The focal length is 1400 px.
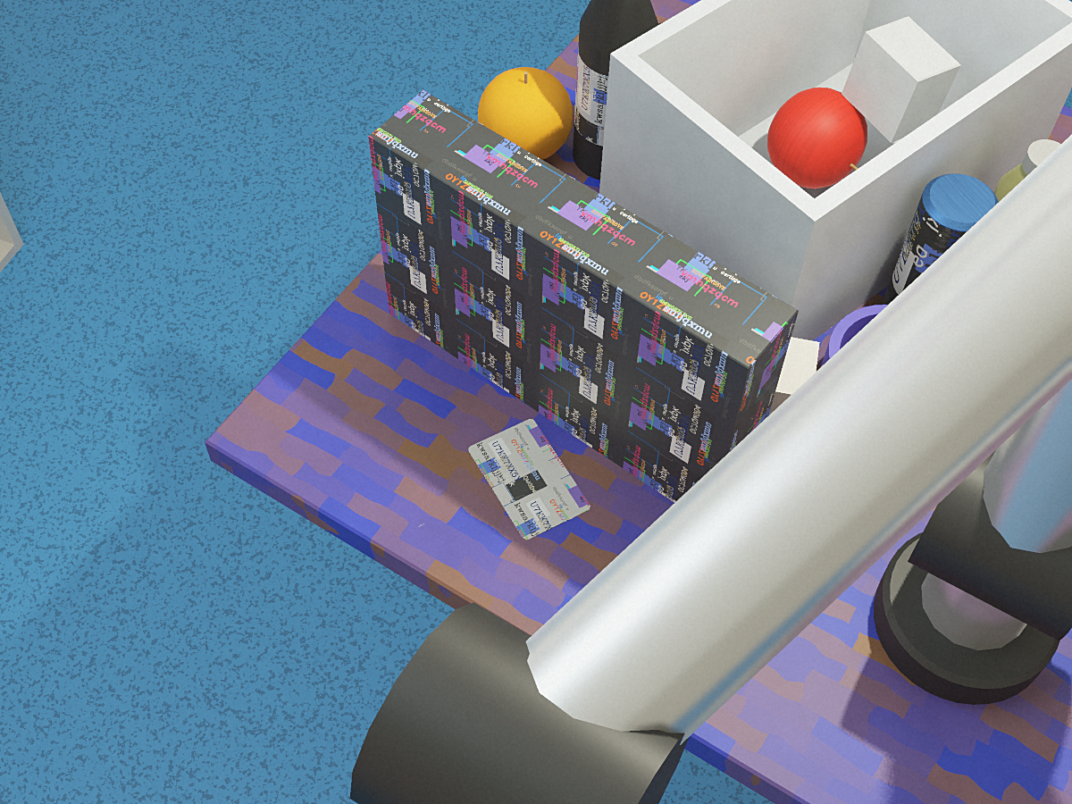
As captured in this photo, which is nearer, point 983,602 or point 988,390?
point 988,390

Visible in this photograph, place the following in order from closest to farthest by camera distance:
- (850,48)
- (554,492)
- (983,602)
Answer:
(983,602) → (554,492) → (850,48)

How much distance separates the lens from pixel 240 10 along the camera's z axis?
2560 millimetres

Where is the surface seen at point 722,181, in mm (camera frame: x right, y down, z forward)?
(129, -152, 967)

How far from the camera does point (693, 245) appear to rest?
1043mm

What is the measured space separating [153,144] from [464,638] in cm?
202.7

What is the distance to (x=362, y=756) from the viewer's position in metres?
0.507

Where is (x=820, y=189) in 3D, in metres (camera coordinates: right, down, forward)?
(0.233, -0.174, 1.146)

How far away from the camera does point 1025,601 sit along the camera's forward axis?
80.0cm

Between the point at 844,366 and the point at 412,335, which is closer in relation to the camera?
the point at 844,366

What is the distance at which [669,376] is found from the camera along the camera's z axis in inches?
34.48

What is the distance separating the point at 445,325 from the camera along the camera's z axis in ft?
3.365

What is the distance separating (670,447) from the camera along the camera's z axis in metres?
0.935

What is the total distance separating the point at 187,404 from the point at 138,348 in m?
0.134

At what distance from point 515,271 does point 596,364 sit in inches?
3.20

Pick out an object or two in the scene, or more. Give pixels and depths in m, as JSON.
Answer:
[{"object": "card", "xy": [529, 479], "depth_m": 0.994}]

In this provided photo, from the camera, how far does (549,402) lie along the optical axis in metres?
1.003

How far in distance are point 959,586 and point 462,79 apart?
1817 mm
